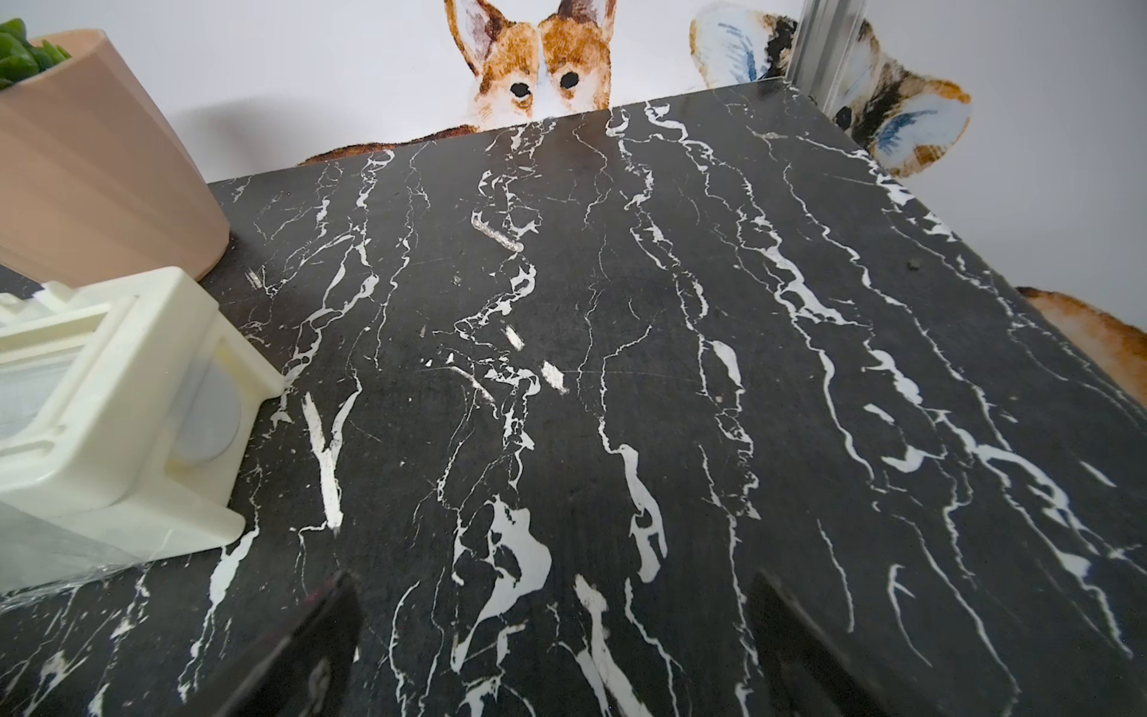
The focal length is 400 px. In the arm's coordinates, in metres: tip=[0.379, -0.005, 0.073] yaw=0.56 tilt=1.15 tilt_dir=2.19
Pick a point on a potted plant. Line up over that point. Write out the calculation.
Potted plant: pixel (109, 207)
Spot straight below the gripper: (579, 633)
Offset right in the image ≈ -0.268 m
Offset up in the image ≈ 0.195 m
Image right, in the arm's axes = (cos(yaw), sin(yaw)) = (cos(0.56), sin(0.56)) = (0.847, 0.531)
Image up, in the arm's axes = (-sin(yaw), cos(yaw)) = (-0.531, 0.847)
Move = offset right × image right + offset up × image up = -0.268 × (0.847, 0.531) + 0.195 × (-0.531, 0.847) = (-0.331, 0.023) m
Target = tip + move = (0.379, -0.005) + (-0.331, 0.023) = (0.048, 0.018) m
Length of the move = √((-0.331)² + 0.023²) = 0.332 m
Lined up before the move (within 0.02 m)? 0.332 ≥ 0.02, so no
